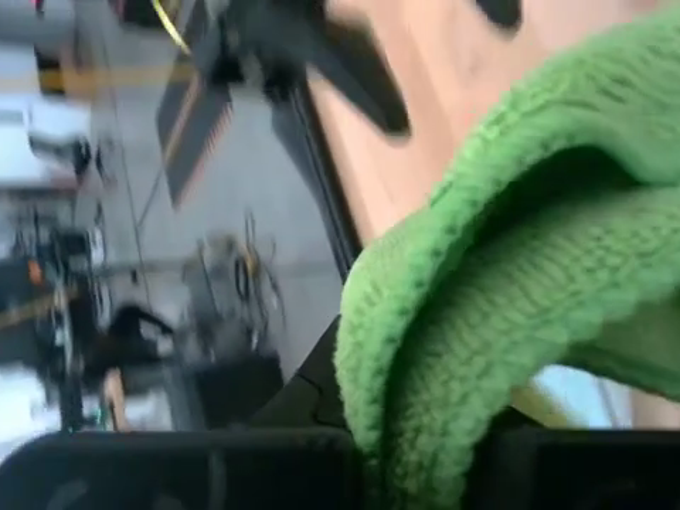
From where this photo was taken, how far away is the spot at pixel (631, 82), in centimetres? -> 6 centimetres
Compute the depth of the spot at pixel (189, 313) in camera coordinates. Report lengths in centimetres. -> 332 centimetres
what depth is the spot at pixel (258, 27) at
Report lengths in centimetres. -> 18 centimetres
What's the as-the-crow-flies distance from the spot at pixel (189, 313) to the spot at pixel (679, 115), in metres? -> 3.48 metres
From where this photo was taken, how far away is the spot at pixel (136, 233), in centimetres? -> 460 centimetres
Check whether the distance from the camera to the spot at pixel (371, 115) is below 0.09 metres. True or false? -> False
